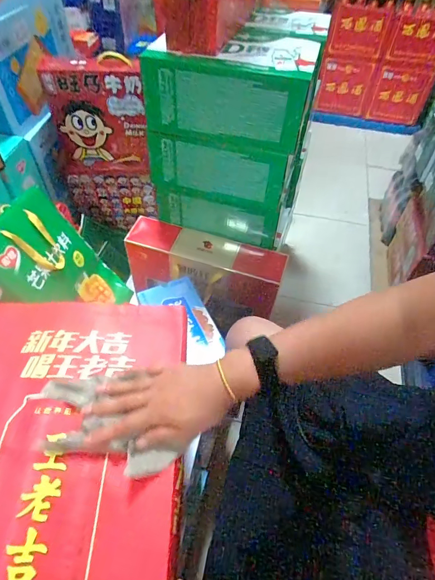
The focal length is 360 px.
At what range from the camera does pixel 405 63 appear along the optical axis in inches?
67.98

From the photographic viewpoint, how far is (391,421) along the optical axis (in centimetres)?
37.7

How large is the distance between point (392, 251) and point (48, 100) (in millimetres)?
1240

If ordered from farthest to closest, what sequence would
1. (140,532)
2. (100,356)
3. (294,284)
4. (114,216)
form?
1. (294,284)
2. (114,216)
3. (100,356)
4. (140,532)

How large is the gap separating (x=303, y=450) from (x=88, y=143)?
1049 mm

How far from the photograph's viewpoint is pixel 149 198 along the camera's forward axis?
4.020 feet

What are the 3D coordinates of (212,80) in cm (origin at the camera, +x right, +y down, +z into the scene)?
(-0.9, -40.0, 69.1)

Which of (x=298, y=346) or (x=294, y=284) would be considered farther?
(x=294, y=284)

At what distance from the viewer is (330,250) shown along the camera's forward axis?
1.584 meters

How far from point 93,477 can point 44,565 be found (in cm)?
8.5

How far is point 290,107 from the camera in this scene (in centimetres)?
69.9

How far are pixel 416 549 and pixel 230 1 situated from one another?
986 mm

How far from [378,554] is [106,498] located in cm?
27.4

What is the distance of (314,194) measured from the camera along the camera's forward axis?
1742 mm

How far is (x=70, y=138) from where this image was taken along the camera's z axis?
3.526 ft

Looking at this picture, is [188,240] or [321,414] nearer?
[321,414]

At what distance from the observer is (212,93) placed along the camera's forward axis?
71.0 cm

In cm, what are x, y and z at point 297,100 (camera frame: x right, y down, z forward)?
(15.2, -36.0, 68.8)

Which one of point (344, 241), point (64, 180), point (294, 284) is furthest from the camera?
point (344, 241)

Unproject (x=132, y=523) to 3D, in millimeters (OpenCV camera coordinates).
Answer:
(-89, 244, 379)

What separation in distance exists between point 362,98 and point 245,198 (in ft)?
4.969

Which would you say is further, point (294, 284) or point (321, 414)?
point (294, 284)

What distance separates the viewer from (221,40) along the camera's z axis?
2.380 ft
